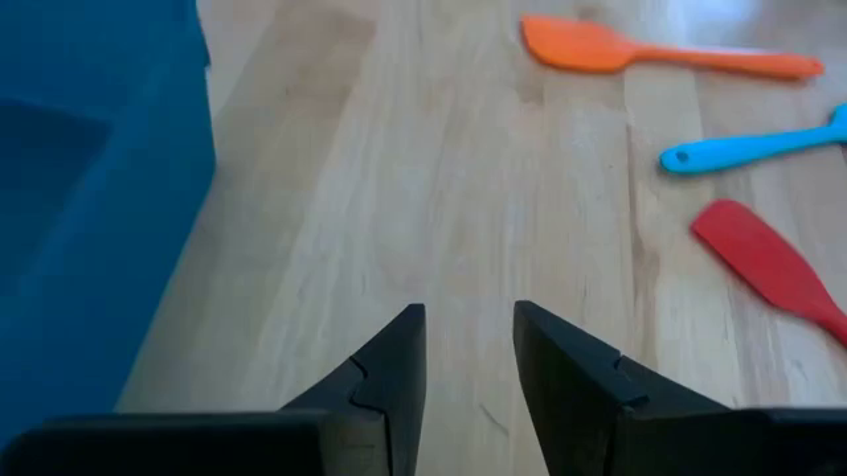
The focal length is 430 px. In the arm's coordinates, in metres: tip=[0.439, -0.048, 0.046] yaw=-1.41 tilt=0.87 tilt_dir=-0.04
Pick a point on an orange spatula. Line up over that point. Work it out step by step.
Orange spatula: pixel (577, 45)
Going straight down, the gripper lands at: (423, 361)
Error right in the image ≈ 0.085 m
Error up in the image ≈ 0.178 m
Image right, in the arm's axes = (cos(yaw), sin(yaw)) = (cos(-1.41), sin(-1.41)) = (0.160, -0.987)
Image up, in the arm's axes = (-sin(yaw), cos(yaw)) = (0.987, 0.160)
Move = error right × image right + error up × image up = 0.085 × (0.160, -0.987) + 0.178 × (0.987, 0.160) = (0.189, -0.055) m
Target = tip + move = (0.439, -0.048) + (0.189, -0.055) = (0.628, -0.103) m
Length of the move = √(0.189² + (-0.055)²) = 0.197 m
Lined up before the move (within 0.02 m)? 0.197 ≥ 0.02, so no
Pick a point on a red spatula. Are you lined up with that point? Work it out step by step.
Red spatula: pixel (760, 255)
Going straight down, the gripper lands at: (423, 361)
Error right in the image ≈ 0.161 m
Error up in the image ≈ 0.055 m
Image right, in the arm's axes = (cos(yaw), sin(yaw)) = (cos(-1.41), sin(-1.41)) = (0.160, -0.987)
Image up, in the arm's axes = (-sin(yaw), cos(yaw)) = (0.987, 0.160)
Move = error right × image right + error up × image up = 0.161 × (0.160, -0.987) + 0.055 × (0.987, 0.160) = (0.080, -0.150) m
Target = tip + move = (0.439, -0.048) + (0.080, -0.150) = (0.519, -0.198) m
Length of the move = √(0.080² + (-0.150)²) = 0.170 m
Lined up (within 0.02 m)? 0.170 ≥ 0.02, so no
